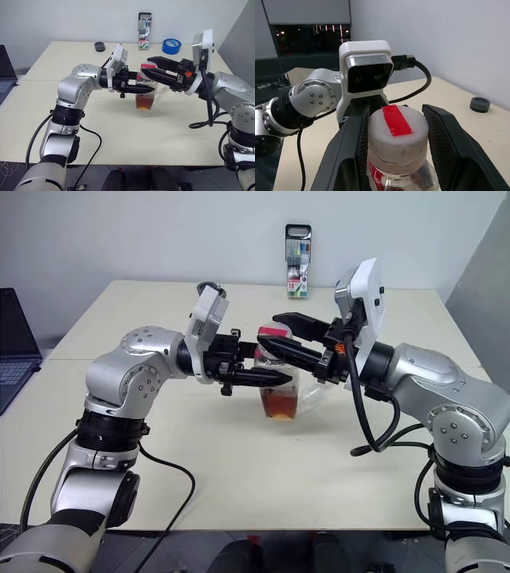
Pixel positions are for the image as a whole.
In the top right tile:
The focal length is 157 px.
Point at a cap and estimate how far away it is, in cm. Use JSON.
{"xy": [397, 133], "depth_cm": 8.2}
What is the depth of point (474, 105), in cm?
56.5
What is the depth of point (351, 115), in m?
0.08
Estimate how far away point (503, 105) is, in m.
0.59
